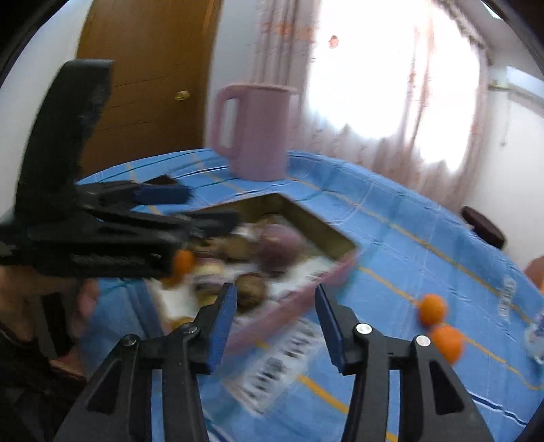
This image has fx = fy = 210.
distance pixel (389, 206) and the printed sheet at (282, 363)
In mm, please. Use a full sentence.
From pixel (389, 206) to the printed sheet at (282, 363) it is 351 millimetres.
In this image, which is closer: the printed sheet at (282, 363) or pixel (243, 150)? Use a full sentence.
Out of the printed sheet at (282, 363) and pixel (243, 150), closest to the camera is the printed sheet at (282, 363).
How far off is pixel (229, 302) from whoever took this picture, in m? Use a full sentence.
In camera coordinates, pixel (229, 302) has a depth of 0.097 metres.
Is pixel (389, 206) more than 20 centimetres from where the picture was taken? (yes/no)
Yes.
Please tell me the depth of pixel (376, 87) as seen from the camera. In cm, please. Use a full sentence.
Seen from the camera, pixel (376, 87) lies at a depth of 91.1 centimetres.
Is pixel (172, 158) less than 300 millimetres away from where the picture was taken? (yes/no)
No.
